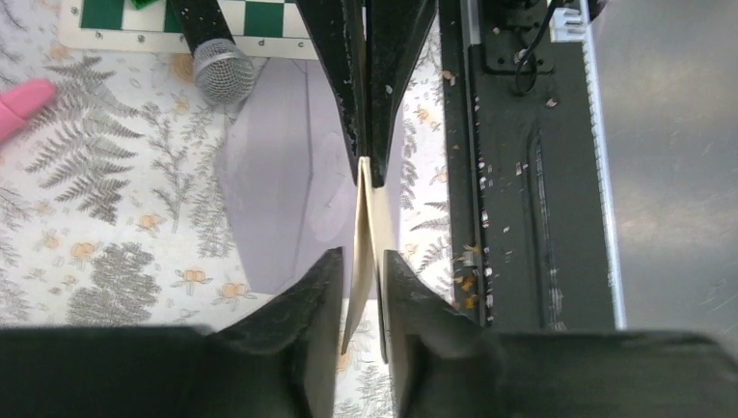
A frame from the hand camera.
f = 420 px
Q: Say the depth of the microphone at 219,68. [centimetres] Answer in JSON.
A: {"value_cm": 33.7}
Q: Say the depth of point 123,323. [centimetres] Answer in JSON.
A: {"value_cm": 34.5}
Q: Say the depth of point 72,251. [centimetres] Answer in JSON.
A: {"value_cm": 34.9}
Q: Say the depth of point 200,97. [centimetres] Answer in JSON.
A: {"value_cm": 37.9}
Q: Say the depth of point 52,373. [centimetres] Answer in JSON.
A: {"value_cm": 3.2}
